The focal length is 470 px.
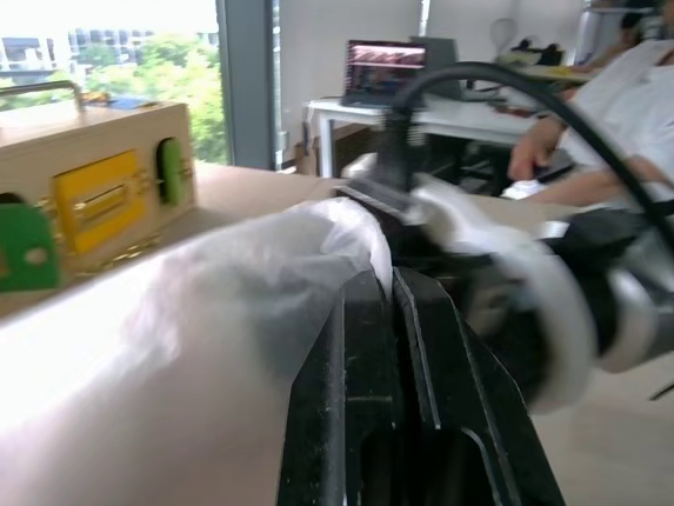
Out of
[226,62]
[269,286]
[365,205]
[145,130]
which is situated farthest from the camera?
[226,62]

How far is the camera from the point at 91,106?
479mm

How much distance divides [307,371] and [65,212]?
0.399m

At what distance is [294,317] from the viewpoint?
100 millimetres

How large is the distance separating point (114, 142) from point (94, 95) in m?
0.116

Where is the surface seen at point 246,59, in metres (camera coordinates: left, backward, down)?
(0.216, -1.112, -0.463)

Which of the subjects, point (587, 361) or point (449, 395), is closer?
point (449, 395)

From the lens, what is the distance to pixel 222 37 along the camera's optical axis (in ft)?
3.602

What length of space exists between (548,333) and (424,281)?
0.072 metres

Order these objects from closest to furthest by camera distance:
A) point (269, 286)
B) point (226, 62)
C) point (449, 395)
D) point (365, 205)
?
point (449, 395)
point (269, 286)
point (365, 205)
point (226, 62)

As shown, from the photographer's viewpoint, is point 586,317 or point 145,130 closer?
point 586,317

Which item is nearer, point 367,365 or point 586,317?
point 367,365

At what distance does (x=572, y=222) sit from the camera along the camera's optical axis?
0.497 ft

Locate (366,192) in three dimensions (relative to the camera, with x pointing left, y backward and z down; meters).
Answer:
(-0.009, -0.143, -0.018)

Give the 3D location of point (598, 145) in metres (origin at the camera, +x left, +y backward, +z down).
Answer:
(-0.073, -0.129, -0.030)

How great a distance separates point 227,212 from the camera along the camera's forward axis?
0.591 m

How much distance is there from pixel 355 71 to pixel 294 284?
1.140m

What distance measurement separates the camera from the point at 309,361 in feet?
0.227

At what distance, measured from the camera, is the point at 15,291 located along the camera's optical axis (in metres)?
0.365

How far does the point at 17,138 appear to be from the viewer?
0.362m

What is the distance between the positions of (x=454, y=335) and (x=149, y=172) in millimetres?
480

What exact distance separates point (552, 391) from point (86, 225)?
405 millimetres

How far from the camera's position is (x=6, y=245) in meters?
0.347
